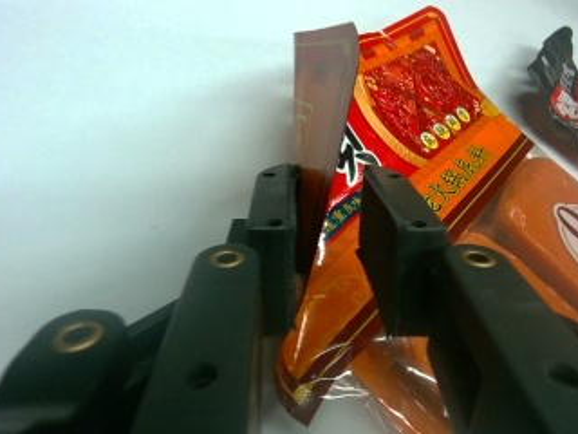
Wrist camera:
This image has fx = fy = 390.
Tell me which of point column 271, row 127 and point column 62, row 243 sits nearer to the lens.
point column 62, row 243
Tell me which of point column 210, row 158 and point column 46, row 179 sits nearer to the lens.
point column 46, row 179
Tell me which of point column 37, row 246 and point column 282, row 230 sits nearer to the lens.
point column 282, row 230
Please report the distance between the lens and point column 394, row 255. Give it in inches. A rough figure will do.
3 in
